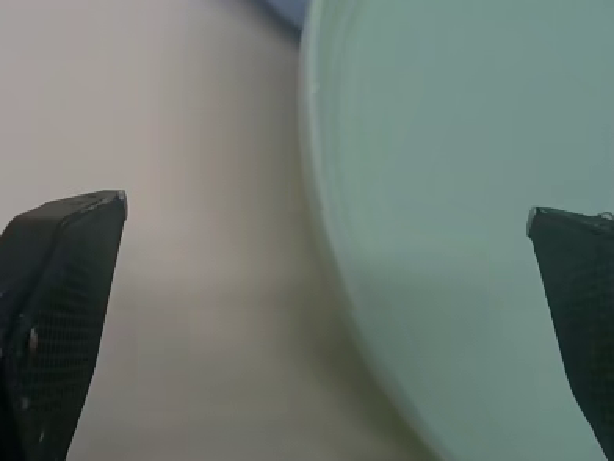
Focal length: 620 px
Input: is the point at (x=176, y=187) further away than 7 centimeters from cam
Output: Yes.
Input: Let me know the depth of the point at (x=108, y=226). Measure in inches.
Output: 3.6 inches.
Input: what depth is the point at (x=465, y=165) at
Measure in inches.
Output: 6.6 inches.
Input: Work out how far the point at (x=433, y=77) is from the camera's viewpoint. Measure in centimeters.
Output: 16.4 centimeters.
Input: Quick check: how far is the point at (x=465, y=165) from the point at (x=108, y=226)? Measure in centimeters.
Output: 10.7 centimeters.
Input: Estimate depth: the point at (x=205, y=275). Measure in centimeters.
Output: 13.6 centimeters.
